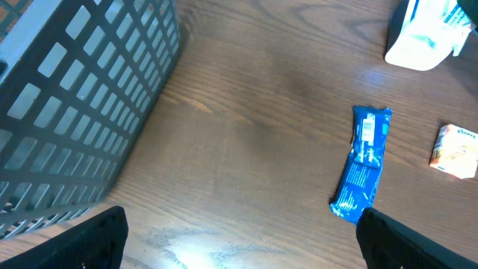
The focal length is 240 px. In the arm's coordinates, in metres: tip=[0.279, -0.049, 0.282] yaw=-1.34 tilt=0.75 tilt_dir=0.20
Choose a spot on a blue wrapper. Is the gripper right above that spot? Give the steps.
Blue wrapper: at (364, 167)
Going straight down, the gripper lands at: (232, 210)
Error right in the image ≈ 0.202 m
Error up in the image ≈ 0.067 m
Image right, in the arm's axes = (cos(yaw), sin(yaw)) = (cos(-1.34), sin(-1.34)) = (0.229, -0.973)
Image up, in the arm's axes = (-sin(yaw), cos(yaw)) = (0.973, 0.229)
Move = error right × image right + error up × image up = 0.202 × (0.229, -0.973) + 0.067 × (0.973, 0.229) = (0.111, -0.181) m
Goal = tip + move = (0.279, -0.049) + (0.111, -0.181) = (0.390, -0.230) m
Distance to move = √(0.111² + (-0.181)²) = 0.212 m
Lined up (within 0.02 m)? 0.212 ≥ 0.02, so no
